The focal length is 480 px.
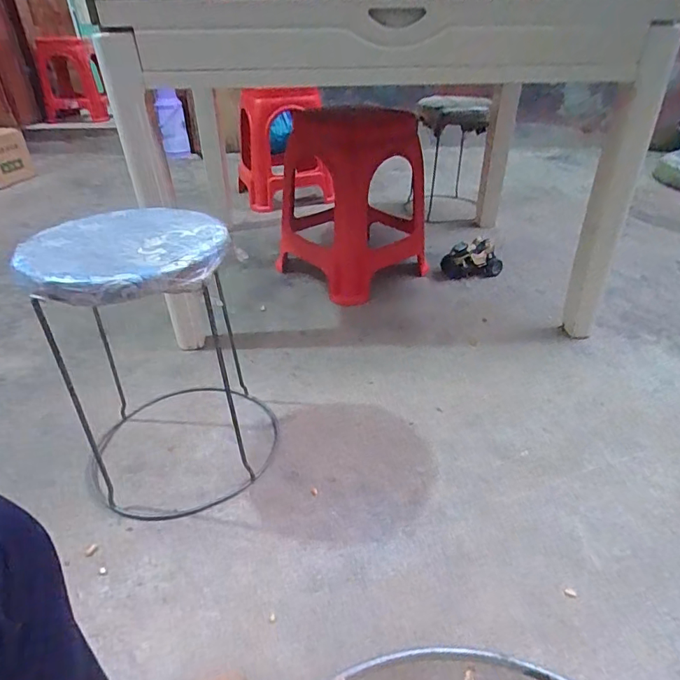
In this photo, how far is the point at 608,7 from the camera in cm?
85.4

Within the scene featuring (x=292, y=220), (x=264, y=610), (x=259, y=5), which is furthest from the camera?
(x=292, y=220)

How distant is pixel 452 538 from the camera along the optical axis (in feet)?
2.524

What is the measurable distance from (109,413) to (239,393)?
28.6 centimetres

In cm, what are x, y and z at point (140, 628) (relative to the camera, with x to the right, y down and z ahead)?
(-27.8, 40.1, 66.1)

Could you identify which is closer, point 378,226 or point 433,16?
point 433,16

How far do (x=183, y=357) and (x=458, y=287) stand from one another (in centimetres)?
84.6

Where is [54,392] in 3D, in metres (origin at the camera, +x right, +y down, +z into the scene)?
(-0.646, 0.119, 1.075)

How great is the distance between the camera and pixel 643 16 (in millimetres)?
865

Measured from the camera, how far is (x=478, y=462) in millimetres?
899

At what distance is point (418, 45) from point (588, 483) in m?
0.882

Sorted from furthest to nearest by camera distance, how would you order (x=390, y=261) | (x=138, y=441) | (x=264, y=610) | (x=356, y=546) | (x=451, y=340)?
(x=390, y=261), (x=451, y=340), (x=138, y=441), (x=356, y=546), (x=264, y=610)

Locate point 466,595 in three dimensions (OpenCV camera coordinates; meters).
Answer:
(0.183, 0.370, 0.690)

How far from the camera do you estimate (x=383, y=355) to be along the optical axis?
47.22 inches

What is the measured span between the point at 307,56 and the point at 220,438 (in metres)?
0.789

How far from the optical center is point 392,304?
1422 mm

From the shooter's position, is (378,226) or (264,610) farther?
(378,226)

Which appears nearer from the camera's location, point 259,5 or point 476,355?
point 259,5

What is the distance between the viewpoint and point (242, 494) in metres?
0.843

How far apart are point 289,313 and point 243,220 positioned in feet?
2.777

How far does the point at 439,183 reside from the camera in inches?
94.61

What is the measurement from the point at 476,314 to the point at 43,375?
1128 millimetres

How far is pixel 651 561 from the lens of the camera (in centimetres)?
73.4
